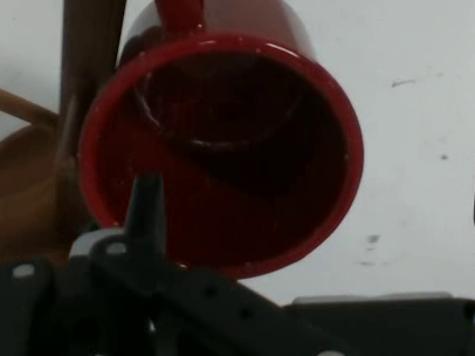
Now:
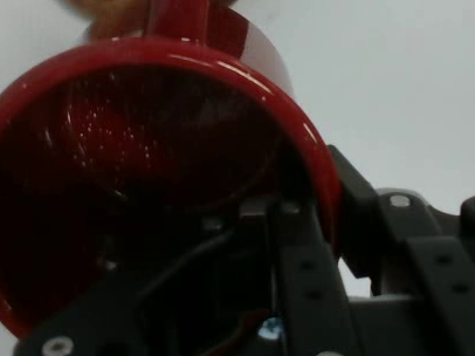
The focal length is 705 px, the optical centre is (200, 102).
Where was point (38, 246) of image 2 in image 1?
out of view
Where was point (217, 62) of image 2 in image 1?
moved
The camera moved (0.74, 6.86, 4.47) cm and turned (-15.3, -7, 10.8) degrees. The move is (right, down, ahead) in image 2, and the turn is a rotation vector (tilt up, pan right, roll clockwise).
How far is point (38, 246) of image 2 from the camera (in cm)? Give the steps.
Match in image 1: out of view, so can't triangulate
Depth by eye: about 20.0 cm
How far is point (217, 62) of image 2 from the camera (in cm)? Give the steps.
Match in image 1: it moved, so can't triangulate
Depth by eye: about 15.7 cm
